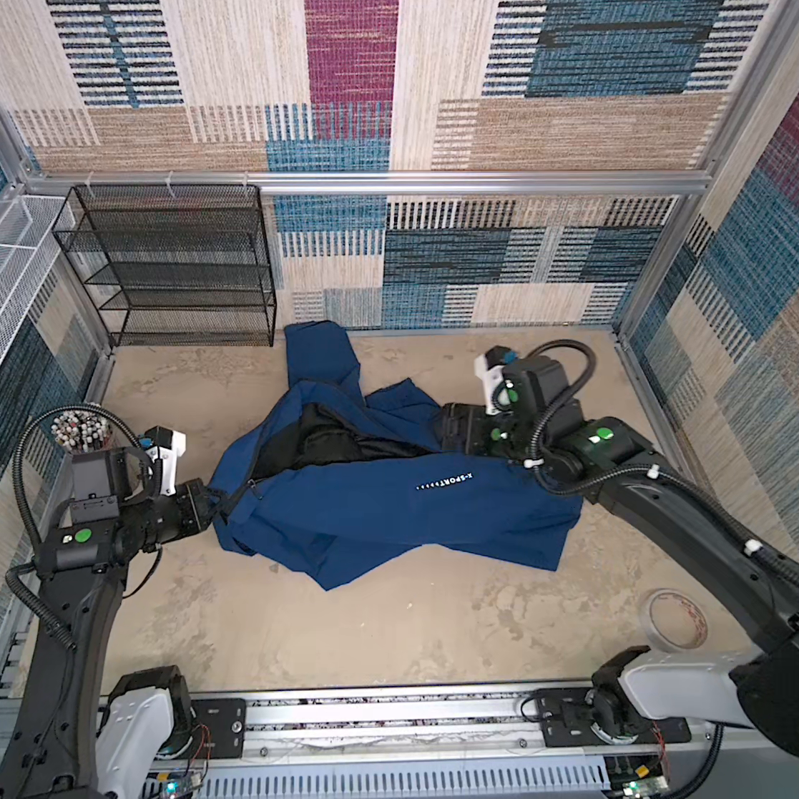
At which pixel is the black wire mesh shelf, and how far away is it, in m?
(162, 265), 1.119 m
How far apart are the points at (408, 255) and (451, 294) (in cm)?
14.5
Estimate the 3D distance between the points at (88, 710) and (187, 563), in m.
0.458
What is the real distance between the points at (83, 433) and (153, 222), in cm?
43.4
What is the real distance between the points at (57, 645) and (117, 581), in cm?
8.2
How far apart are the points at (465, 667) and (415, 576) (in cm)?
15.0
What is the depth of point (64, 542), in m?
0.534
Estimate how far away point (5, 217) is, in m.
0.872
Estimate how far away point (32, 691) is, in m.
0.437
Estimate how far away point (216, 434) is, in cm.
105.7
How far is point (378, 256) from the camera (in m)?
1.118
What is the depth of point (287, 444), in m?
0.928
